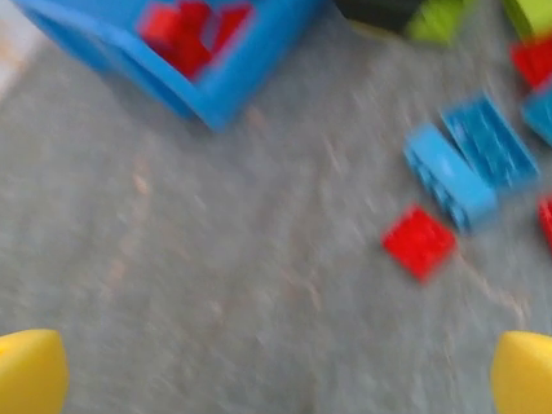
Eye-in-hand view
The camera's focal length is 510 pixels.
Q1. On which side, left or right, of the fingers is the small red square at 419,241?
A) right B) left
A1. A

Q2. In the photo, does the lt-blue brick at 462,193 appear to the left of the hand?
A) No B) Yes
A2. A

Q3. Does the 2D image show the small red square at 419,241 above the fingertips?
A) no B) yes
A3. B

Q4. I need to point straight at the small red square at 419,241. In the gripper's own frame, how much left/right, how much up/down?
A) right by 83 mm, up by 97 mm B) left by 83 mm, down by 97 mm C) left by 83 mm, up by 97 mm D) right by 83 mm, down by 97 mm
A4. D

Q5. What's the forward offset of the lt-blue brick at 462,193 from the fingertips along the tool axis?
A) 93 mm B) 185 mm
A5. B

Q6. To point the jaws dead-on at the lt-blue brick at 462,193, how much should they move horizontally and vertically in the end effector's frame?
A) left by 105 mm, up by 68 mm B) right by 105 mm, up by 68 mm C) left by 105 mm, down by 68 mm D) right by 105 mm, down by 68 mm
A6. D

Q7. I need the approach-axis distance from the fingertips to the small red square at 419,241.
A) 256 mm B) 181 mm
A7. B

